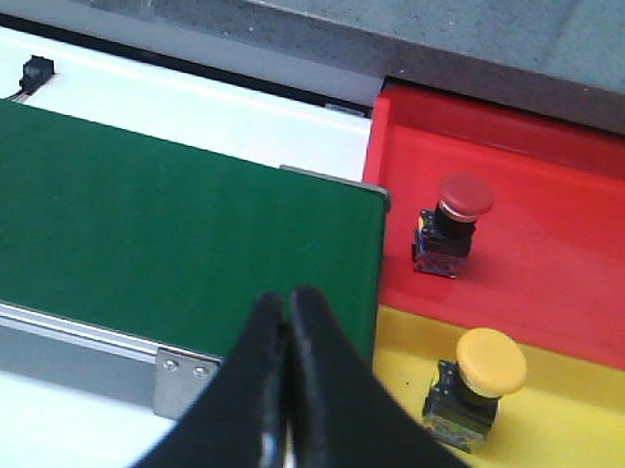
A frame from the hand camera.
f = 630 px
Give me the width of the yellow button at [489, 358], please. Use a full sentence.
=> For the yellow button at [489, 358], the width is 3.5 centimetres.
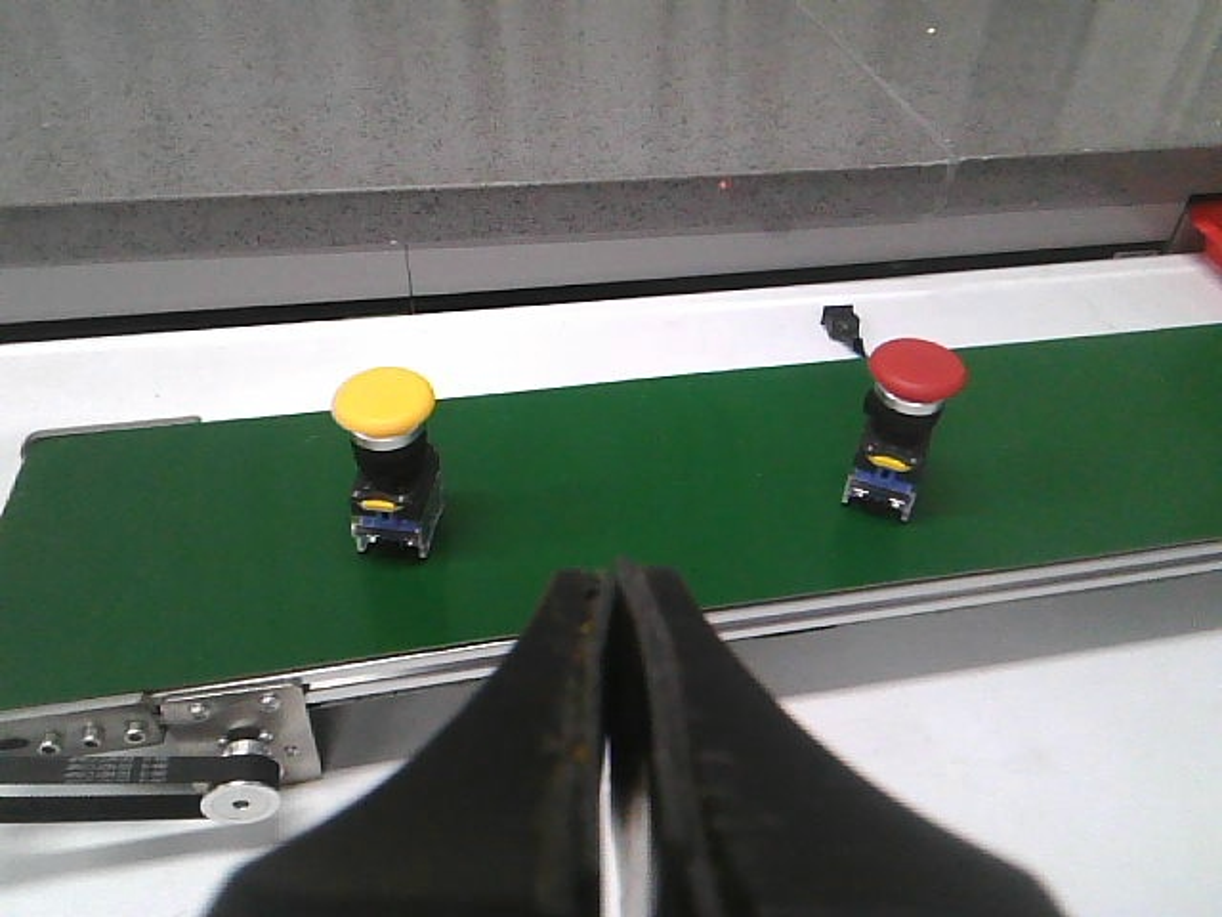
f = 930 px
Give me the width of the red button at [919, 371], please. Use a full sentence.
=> For the red button at [919, 371], the width is 3.7 centimetres.
